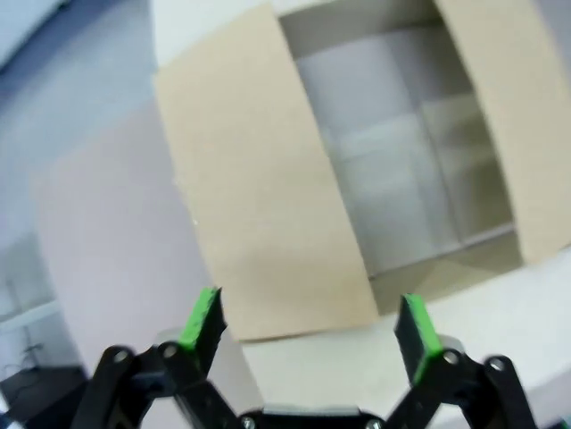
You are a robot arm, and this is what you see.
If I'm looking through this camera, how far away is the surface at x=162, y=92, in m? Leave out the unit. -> 0.247
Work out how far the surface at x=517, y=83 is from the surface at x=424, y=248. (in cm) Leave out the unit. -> 19.0
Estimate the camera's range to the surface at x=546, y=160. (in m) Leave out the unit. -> 0.176
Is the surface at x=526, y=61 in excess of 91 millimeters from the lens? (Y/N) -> Y.
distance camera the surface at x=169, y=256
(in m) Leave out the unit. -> 0.381
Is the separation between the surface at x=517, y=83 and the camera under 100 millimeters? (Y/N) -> N.
